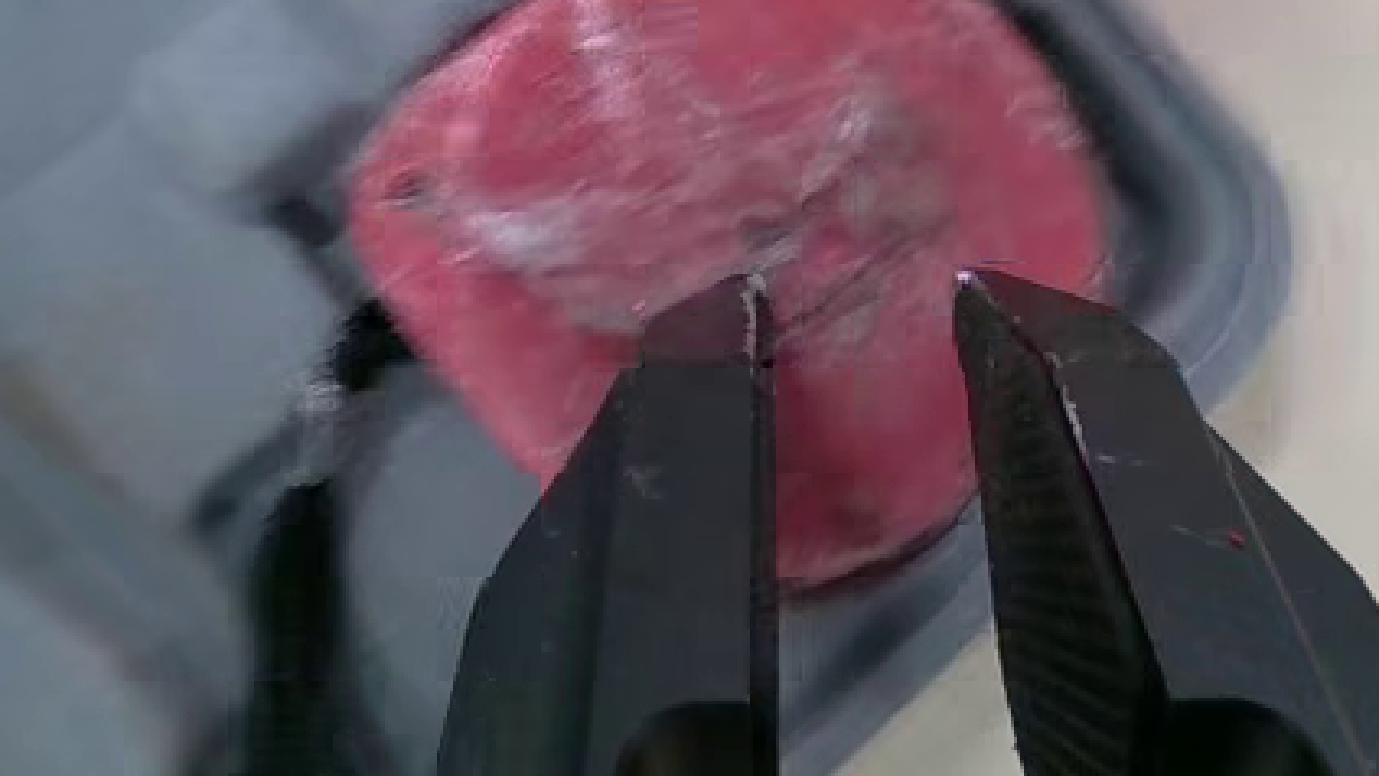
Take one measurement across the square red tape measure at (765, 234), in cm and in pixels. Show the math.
Physical size: about 5.3 cm
Endpoints: (507, 449), (1011, 31)
Size in the image = sqrt((1011 - 507)^2 + (449 - 31)^2) = 655 px
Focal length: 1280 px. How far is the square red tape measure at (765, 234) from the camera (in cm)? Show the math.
Distance from the camera = focal length * physical size / size in the image = 1280 * 5.3 / 655 = 10.4 cm
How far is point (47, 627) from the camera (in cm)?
10.6
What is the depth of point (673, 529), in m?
0.065
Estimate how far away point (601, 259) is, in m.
0.103
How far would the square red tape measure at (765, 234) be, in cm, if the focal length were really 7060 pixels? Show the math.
Distance from the camera = focal length * physical size / size in the image = 7060 * 5.3 / 655 = 57.1 cm
